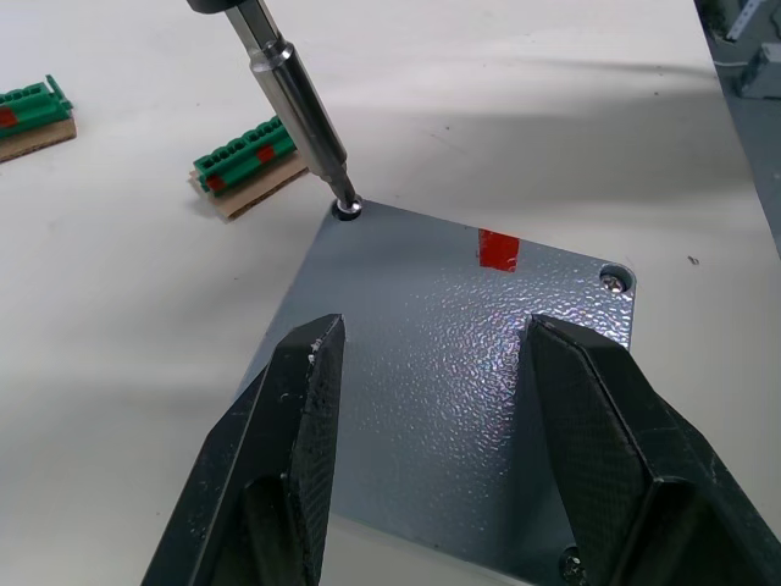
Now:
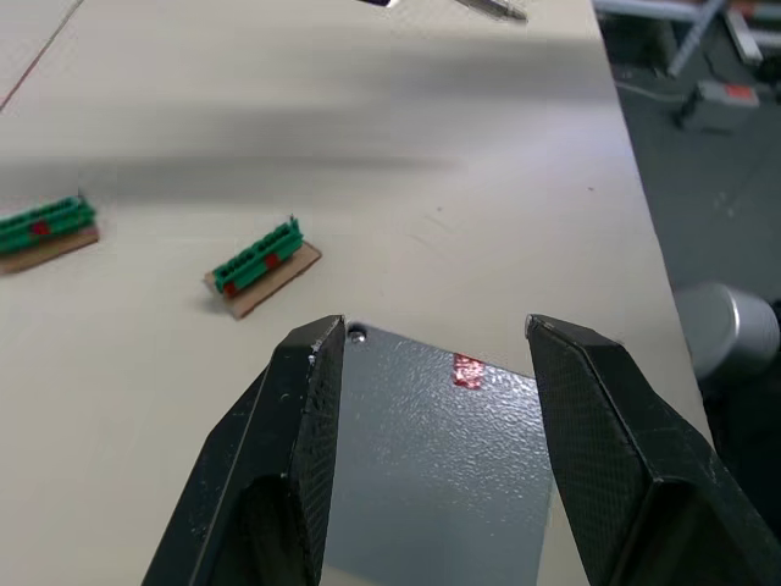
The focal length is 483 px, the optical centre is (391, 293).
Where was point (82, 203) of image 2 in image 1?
[54, 90]
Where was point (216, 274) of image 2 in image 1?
[198, 164]
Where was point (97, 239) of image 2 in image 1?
[73, 136]
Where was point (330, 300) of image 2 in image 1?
hidden
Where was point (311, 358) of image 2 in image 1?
on the gripper
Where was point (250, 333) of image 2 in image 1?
[241, 236]
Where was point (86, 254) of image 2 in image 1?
[60, 151]
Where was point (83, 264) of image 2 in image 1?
[58, 164]
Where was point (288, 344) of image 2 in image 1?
on the gripper
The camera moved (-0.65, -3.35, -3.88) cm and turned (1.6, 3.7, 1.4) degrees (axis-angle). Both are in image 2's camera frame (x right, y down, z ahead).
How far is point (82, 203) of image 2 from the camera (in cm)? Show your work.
In image 1: (54, 90)
Lens distortion: small
With the camera's turn undone = (54, 90) rotated by (-1.6, -3.7, -1.4) degrees = (5, 105)
Disparity in y = 105 - 203 = -98 px
Pixels from centre = 105 - 293 = -188 px
Depth = (focal length * move down - pixels from centre * move ahead) / disparity = (483 * (-3.35) - (-188) * (-3.88)) / (-98) = (-1618.05 - 729.44) / (-98) = -2347.49 / (-98) = 24.0 cm
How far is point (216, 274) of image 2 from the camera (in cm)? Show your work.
In image 1: (198, 164)
Lens distortion: small
With the camera's turn undone = (198, 164) rotated by (-1.6, -3.7, -1.4) degrees = (159, 180)
Disparity in y = 180 - 274 = -94 px
Pixels from centre = 180 - 293 = -113 px
Depth = (focal length * move down - pixels from centre * move ahead) / disparity = (483 * (-3.35) - (-113) * (-3.88)) / (-94) = (-1618.05 - 438.44) / (-94) = -2056.49 / (-94) = 21.9 cm
